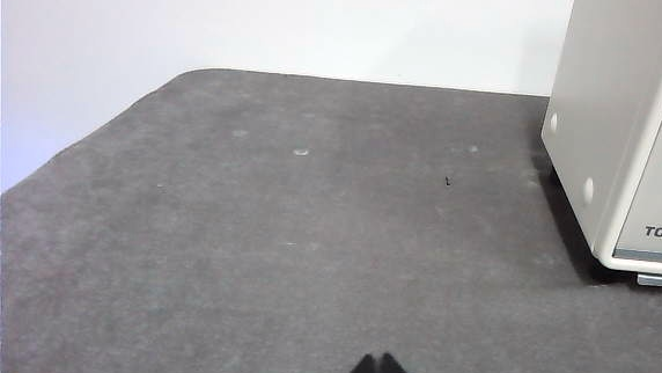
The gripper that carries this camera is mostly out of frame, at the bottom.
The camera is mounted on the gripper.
Query: remaining end effector advance to the cream Toshiba oven at (641, 128)?
A: 0.252 m
B: 0.180 m
Result: B
Query: left or right of the gripper, the cream Toshiba oven at (641, 128)?
A: right
B: left
Result: A
Query: The cream Toshiba oven at (641, 128) relative to the end effector axis, up/down, as seen from the wrist camera?
A: 0.029 m up
B: 0.029 m down
Result: A
